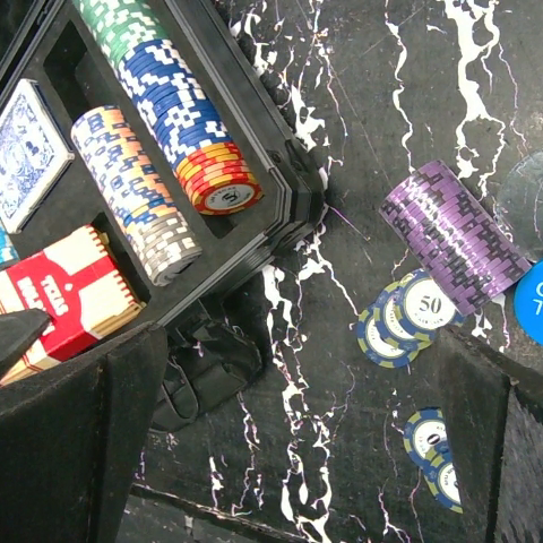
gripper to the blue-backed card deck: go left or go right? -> left
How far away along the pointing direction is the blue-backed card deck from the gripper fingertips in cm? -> around 19.5 centimetres
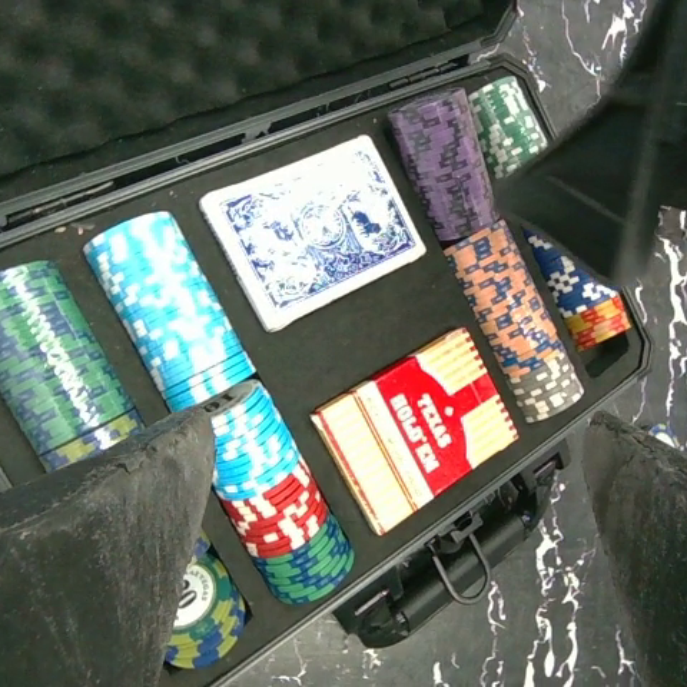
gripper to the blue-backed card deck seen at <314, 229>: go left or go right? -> left
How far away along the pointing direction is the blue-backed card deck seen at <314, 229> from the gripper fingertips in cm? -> around 14.5 centimetres
